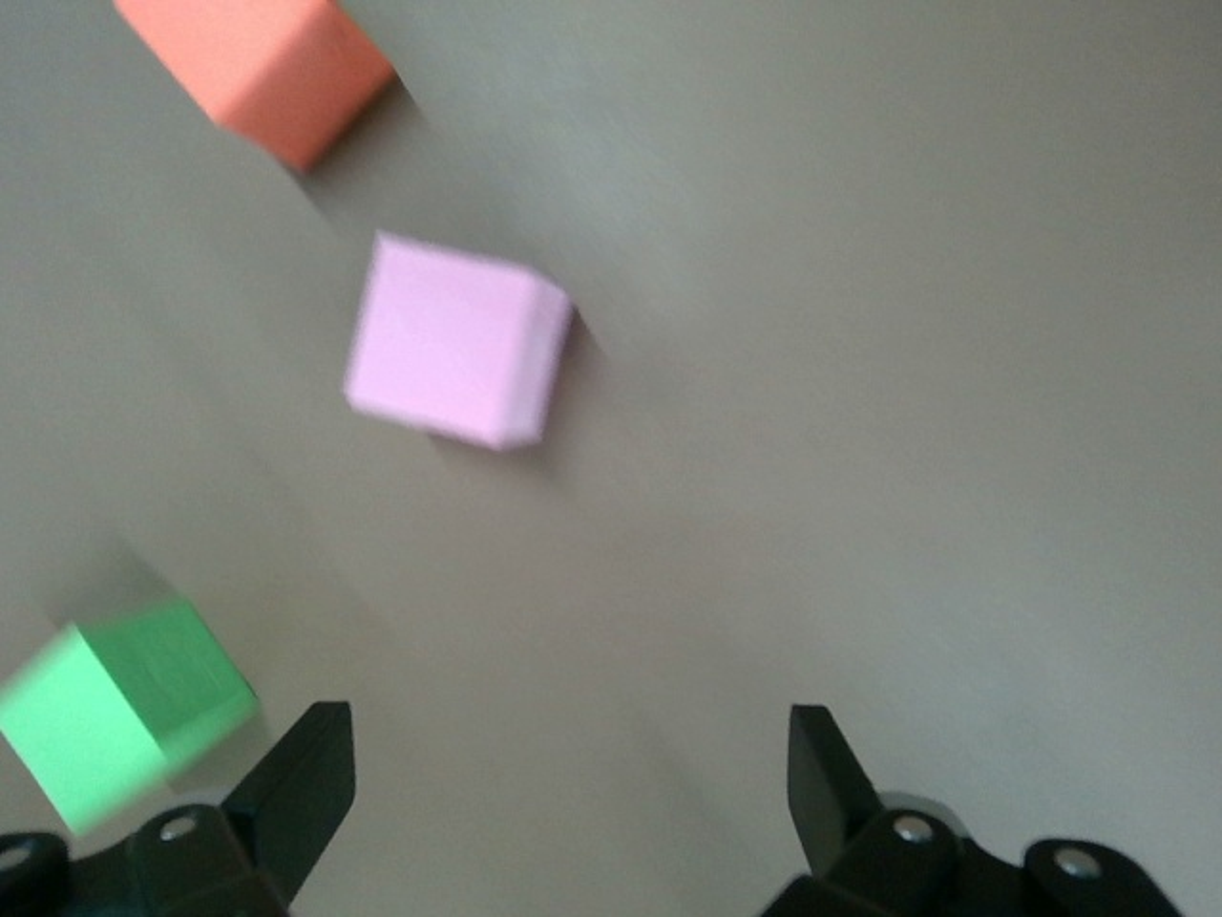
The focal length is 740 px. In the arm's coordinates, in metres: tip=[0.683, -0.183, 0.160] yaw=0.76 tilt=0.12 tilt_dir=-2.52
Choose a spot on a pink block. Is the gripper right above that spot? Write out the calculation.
Pink block: at (461, 333)
Where the gripper would land: (639, 580)
Gap right in the picture: about -0.057 m
Gap up in the picture: about 0.104 m
Picture right, in the arm's axes = (cos(yaw), sin(yaw)) = (cos(0.76), sin(0.76)) = (0.725, 0.689)
Picture up, in the arm's axes = (-sin(yaw), cos(yaw)) = (-0.689, 0.725)
Move = gap right * picture right + gap up * picture up = -0.057 * (0.725, 0.689) + 0.104 * (-0.689, 0.725) = (-0.113, 0.036) m
Target = tip + move = (0.683, -0.183) + (-0.113, 0.036) = (0.570, -0.147) m
Length of the move = sqrt((-0.113)^2 + 0.036^2) = 0.119 m
Lined up (within 0.02 m)? 0.119 >= 0.02, so no
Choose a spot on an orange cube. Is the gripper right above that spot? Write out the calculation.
Orange cube: at (281, 71)
Where the gripper would land: (639, 580)
Gap right in the picture: about -0.127 m
Gap up in the picture: about 0.205 m
Picture right, in the arm's axes = (cos(yaw), sin(yaw)) = (cos(0.76), sin(0.76)) = (0.725, 0.689)
Picture up, in the arm's axes = (-sin(yaw), cos(yaw)) = (-0.689, 0.725)
Move = gap right * picture right + gap up * picture up = -0.127 * (0.725, 0.689) + 0.205 * (-0.689, 0.725) = (-0.233, 0.061) m
Target = tip + move = (0.683, -0.183) + (-0.233, 0.061) = (0.450, -0.122) m
Length of the move = sqrt((-0.233)^2 + 0.061^2) = 0.241 m
Lined up (within 0.02 m)? 0.241 >= 0.02, so no
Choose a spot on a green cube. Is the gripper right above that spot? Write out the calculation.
Green cube: at (125, 698)
Where the gripper would land: (639, 580)
Gap right in the picture: about -0.208 m
Gap up in the picture: about -0.039 m
Picture right, in the arm's axes = (cos(yaw), sin(yaw)) = (cos(0.76), sin(0.76)) = (0.725, 0.689)
Picture up, in the arm's axes = (-sin(yaw), cos(yaw)) = (-0.689, 0.725)
Move = gap right * picture right + gap up * picture up = -0.208 * (0.725, 0.689) + (-0.039) * (-0.689, 0.725) = (-0.124, -0.172) m
Target = tip + move = (0.683, -0.183) + (-0.124, -0.172) = (0.559, -0.355) m
Length of the move = sqrt((-0.124)^2 + (-0.172)^2) = 0.212 m
Lined up (within 0.02 m)? 0.212 >= 0.02, so no
